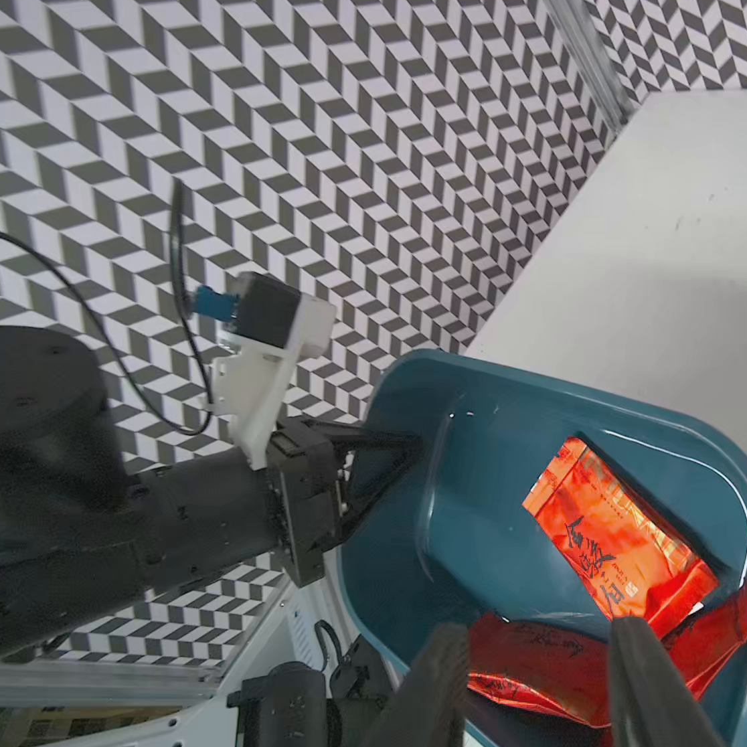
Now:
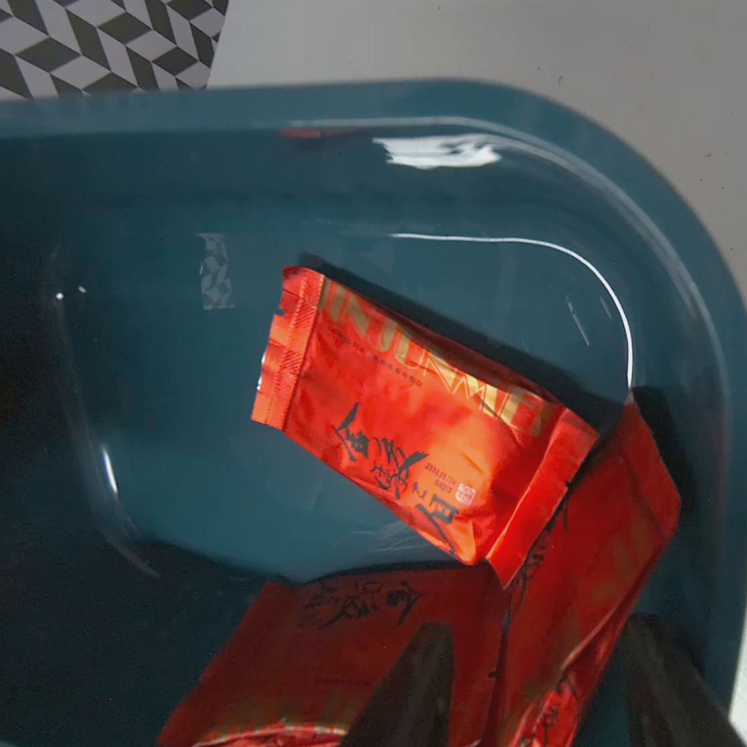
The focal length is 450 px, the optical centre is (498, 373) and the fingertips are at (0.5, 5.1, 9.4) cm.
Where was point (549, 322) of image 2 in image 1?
[701, 507]
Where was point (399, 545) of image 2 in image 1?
[577, 613]
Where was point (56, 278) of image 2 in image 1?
[454, 407]
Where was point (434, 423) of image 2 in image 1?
[624, 542]
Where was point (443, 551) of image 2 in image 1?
[607, 622]
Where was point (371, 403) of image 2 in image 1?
[591, 519]
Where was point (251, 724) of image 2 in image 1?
[484, 670]
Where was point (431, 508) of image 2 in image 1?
[609, 590]
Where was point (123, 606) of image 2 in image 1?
[403, 590]
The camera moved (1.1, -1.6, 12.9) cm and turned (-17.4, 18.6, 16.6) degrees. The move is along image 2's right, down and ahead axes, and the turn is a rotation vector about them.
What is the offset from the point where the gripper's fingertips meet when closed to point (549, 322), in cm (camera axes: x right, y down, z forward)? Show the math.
Match in image 1: (701, 507)
Lens distortion: small
Corrected for the turn = (701, 507) rotated by (17.4, -18.6, -16.6) degrees = (548, 326)
Disparity in y = 326 − 322 = 4 px, too small to triangulate
Depth by eye ≈ 12.5 cm
Right of the camera = (x − centre x) × depth / focal length = (549 − 498) × 12.5 / 450 = 1.4 cm
Down from the camera = (y − centre y) × depth / focal length = (322 − 373) × 12.5 / 450 = -1.4 cm
From the fingertips = (right, down, depth) − fingertips = (1.4, -1.4, 12.5) − (0.5, 5.1, 9.4) = (0.9, -6.5, 3.1) cm
Is that point where the fingertips would close? no
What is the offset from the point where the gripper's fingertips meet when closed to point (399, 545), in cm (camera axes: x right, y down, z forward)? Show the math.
Match in image 1: (577, 613)
Lens distortion: small, but non-square pixels can throw off triangulation
Depth by eye ≈ 15.7 cm
Right of the camera ≈ -3.5 cm
Down from the camera ≈ 5.6 cm
From the fingertips = (right, down, depth) − fingertips = (-3.5, 5.6, 15.7) − (0.5, 5.1, 9.4) = (-4.0, 0.5, 6.3) cm
Is that point where the fingertips would close? no
